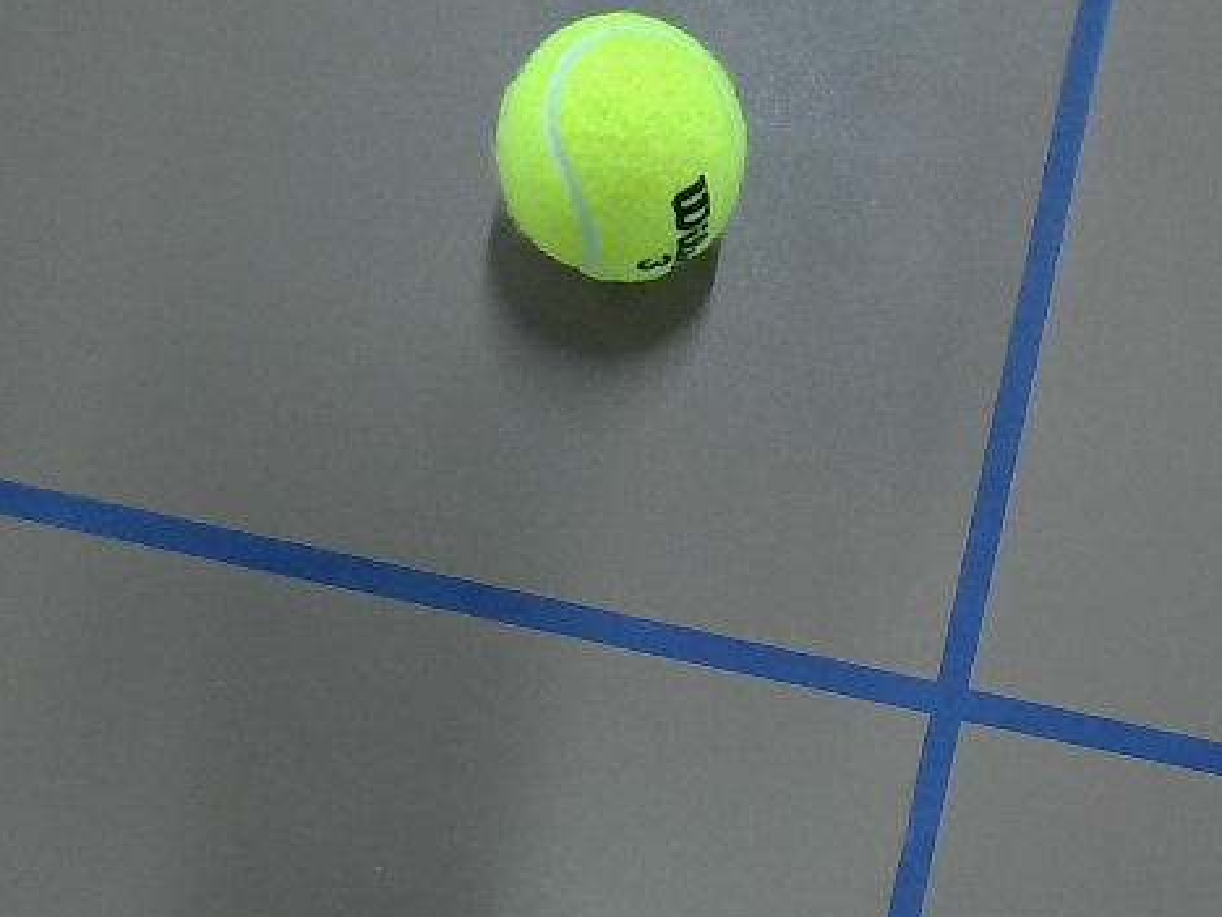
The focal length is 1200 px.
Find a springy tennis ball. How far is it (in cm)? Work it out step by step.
Position in the image: (622, 134)
Opposite edges: (530, 56), (713, 239)
Size in pixels = √((713 - 530)² + (239 - 56)²) = 259 px
Real size ≈ 6.5 cm
Depth = focal length × real size / size in pixels = 1200 × 6.5 / 259 = 30.1 cm
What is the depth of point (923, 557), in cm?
37.1
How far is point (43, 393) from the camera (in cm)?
35.0
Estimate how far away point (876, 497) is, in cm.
37.1
